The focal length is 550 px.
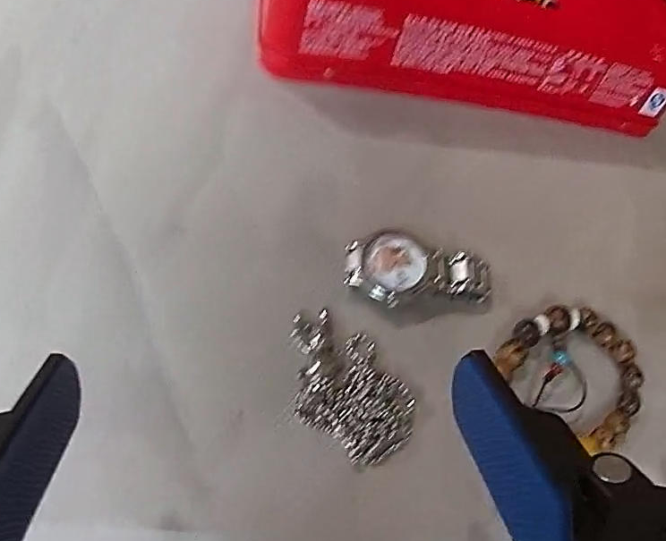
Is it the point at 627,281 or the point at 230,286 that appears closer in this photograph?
the point at 230,286

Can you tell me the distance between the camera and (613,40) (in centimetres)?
23.4

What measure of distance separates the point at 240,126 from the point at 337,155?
4.4 centimetres

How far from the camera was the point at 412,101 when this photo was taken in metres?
0.26

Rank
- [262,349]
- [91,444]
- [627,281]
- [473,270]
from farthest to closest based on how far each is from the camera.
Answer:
[627,281]
[473,270]
[262,349]
[91,444]

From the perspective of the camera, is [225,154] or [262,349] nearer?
[262,349]

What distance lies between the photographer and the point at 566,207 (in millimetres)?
254

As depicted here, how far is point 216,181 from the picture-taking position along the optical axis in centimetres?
21.6

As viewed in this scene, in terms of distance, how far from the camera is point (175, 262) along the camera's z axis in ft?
0.64

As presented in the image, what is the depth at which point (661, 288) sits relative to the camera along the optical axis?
0.24 meters

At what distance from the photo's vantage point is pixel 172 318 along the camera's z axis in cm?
18.6

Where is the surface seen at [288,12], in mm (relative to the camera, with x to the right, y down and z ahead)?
(-17, -112, 219)

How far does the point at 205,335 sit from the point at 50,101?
13.3 centimetres

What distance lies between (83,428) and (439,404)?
12.2 centimetres

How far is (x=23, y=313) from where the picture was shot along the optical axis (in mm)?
172

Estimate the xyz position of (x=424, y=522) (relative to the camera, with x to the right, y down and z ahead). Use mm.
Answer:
(33, 86, 171)

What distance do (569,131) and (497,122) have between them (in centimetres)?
5.0

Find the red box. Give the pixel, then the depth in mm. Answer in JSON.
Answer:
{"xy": [464, 48], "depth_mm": 239}

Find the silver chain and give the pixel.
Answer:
(352, 397)
